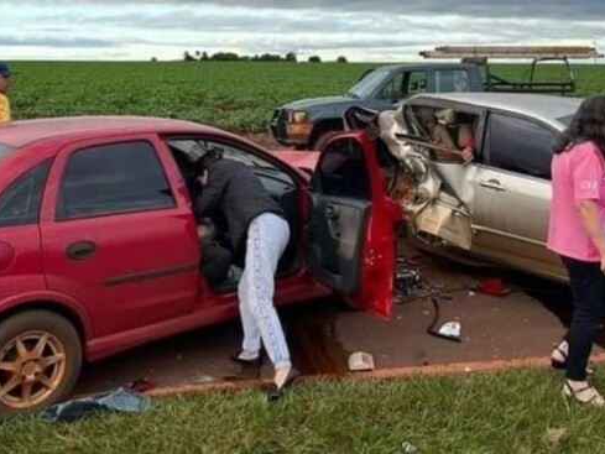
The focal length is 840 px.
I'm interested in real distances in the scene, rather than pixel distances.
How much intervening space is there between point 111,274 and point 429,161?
3446 mm

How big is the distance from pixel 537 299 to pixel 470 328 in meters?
0.95

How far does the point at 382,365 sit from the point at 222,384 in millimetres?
1144

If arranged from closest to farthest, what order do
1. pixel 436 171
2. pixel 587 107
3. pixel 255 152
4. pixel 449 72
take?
pixel 587 107
pixel 255 152
pixel 436 171
pixel 449 72

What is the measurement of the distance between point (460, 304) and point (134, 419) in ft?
10.6

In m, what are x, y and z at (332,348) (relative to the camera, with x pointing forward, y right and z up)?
(5.73, 0.20, -0.83)

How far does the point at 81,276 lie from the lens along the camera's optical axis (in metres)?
4.61

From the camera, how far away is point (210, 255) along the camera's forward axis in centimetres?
531

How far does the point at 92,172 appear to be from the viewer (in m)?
4.82

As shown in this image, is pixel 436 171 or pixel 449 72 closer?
pixel 436 171

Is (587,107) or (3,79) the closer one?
(587,107)

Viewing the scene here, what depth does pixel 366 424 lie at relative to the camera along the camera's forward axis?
422 centimetres

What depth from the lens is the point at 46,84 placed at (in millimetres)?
47003

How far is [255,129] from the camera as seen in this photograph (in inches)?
858

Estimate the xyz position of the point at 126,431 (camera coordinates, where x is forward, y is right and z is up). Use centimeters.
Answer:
(415, -87, -101)

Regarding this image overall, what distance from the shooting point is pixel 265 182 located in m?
6.30

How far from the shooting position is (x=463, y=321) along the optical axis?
630 centimetres

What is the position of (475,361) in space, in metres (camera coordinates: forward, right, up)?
(5.45, 1.13, -0.88)

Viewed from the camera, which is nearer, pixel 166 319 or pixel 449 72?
pixel 166 319

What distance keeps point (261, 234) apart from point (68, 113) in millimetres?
23870

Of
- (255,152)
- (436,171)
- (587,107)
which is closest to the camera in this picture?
(587,107)

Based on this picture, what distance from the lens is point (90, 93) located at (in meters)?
38.2

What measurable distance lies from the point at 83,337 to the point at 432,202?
11.3 ft
